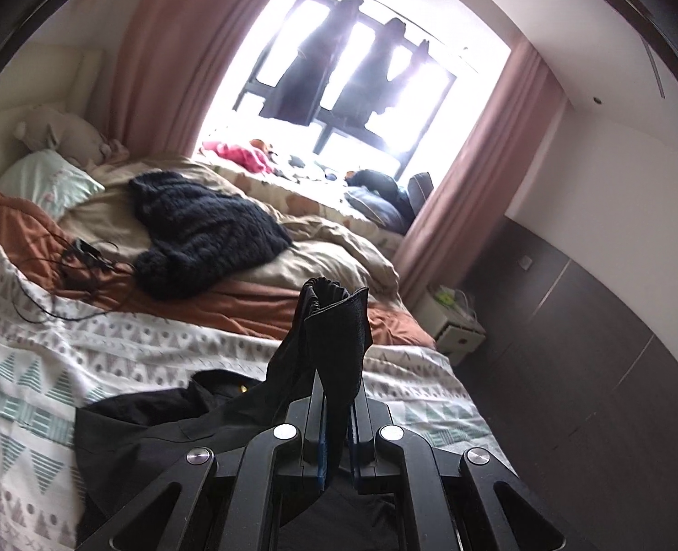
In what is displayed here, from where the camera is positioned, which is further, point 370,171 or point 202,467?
point 370,171

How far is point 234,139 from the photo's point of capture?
54.70 inches

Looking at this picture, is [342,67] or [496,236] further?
[496,236]

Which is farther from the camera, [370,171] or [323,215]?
[370,171]

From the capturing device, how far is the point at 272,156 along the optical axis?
1608mm

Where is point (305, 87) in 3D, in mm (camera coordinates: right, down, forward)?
(-187, -1103, 1370)

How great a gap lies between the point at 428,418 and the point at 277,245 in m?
0.702

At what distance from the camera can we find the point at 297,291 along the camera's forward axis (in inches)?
32.65

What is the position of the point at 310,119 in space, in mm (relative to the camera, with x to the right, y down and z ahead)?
(-168, -961, 1534)

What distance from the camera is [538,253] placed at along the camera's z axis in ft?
4.820

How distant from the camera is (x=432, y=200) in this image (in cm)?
150.2

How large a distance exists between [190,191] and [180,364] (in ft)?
2.045

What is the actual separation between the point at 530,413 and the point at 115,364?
1.830 meters

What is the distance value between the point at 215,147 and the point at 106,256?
39.49 inches

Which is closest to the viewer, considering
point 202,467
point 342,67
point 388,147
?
point 202,467

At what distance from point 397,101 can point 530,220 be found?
119.2 centimetres

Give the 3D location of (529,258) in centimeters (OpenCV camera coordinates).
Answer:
(122.0, -14.1, 151.5)

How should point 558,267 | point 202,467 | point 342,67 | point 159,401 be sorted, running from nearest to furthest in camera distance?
point 202,467 → point 159,401 → point 558,267 → point 342,67

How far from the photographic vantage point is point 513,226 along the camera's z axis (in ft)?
5.507

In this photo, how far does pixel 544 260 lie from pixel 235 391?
178.1cm

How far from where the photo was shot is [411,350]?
88.2 centimetres

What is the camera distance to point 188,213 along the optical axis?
2.485 feet

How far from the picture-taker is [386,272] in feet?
3.818
